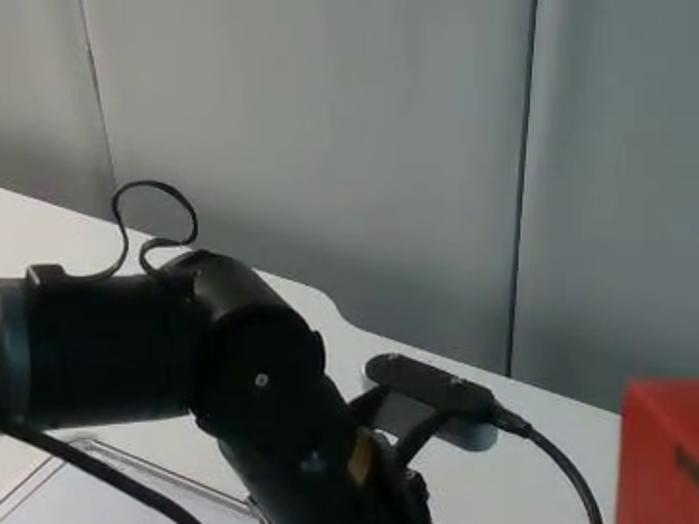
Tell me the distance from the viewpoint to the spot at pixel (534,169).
about 0.822 m
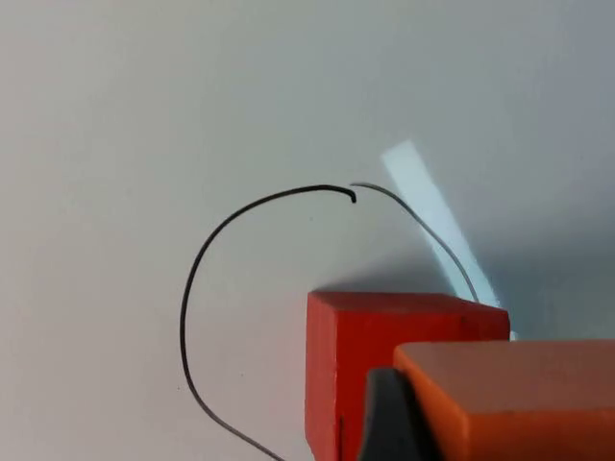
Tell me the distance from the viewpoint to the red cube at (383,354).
about 0.160 m
